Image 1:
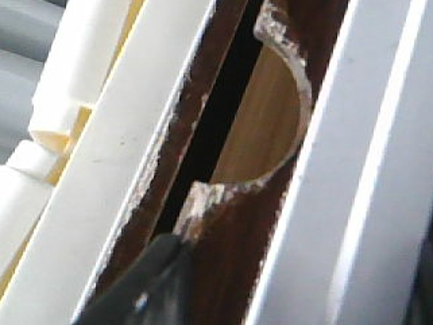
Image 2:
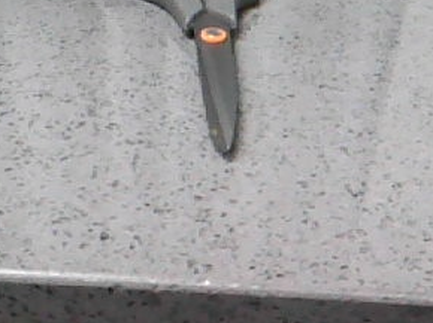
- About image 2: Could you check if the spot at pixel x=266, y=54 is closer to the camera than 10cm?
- No
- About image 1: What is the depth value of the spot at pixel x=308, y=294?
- 13.9cm
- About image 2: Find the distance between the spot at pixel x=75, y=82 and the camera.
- 28.8cm
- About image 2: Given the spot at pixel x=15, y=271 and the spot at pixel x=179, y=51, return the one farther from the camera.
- The spot at pixel x=179, y=51
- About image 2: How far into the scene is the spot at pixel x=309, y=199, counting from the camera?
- 23.2cm
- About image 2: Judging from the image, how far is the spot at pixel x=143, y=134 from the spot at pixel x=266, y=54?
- 8.5cm
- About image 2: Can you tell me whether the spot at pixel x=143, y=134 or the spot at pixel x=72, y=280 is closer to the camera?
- The spot at pixel x=72, y=280
